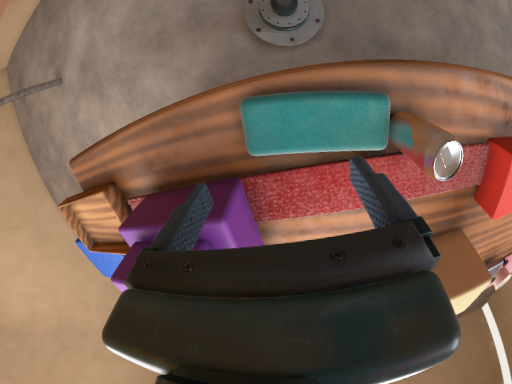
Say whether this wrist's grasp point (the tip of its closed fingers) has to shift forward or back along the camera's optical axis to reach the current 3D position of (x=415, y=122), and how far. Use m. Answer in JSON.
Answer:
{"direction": "forward", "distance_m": 0.042}

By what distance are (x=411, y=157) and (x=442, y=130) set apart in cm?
5.8

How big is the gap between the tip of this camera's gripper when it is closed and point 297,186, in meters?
0.184

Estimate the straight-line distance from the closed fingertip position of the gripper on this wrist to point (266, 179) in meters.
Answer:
0.177

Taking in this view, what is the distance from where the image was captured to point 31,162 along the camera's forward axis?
4.777 ft

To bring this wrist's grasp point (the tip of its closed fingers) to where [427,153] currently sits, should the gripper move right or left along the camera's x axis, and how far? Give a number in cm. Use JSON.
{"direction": "right", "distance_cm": 17.2}

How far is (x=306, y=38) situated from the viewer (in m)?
0.742

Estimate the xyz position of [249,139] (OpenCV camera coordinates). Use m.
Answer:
(-0.009, -0.075, 0.282)

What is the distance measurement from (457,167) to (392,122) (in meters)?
0.118

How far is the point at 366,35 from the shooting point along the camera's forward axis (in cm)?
70.2

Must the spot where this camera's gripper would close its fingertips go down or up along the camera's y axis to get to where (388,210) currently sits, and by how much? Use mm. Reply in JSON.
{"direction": "down", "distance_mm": 17}

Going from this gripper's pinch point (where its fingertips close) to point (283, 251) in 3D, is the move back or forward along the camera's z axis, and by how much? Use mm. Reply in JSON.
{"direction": "back", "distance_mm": 89}

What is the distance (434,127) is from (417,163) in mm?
50

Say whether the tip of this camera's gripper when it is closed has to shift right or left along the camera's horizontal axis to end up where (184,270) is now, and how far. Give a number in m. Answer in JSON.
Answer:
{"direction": "left", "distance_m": 0.041}

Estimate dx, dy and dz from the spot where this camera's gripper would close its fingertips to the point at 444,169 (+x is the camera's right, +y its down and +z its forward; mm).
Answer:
(198, -17, 8)

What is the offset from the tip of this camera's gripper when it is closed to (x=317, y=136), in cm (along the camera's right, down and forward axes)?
(6.9, -6.8, 11.3)

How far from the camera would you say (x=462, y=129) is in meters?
0.226

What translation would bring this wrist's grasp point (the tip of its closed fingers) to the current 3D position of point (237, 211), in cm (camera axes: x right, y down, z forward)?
(-4.3, 3.7, 14.5)

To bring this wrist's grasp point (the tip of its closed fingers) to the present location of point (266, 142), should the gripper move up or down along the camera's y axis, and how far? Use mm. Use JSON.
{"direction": "up", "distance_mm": 61}

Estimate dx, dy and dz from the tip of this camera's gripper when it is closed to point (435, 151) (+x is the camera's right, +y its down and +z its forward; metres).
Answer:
(0.175, -0.035, 0.002)
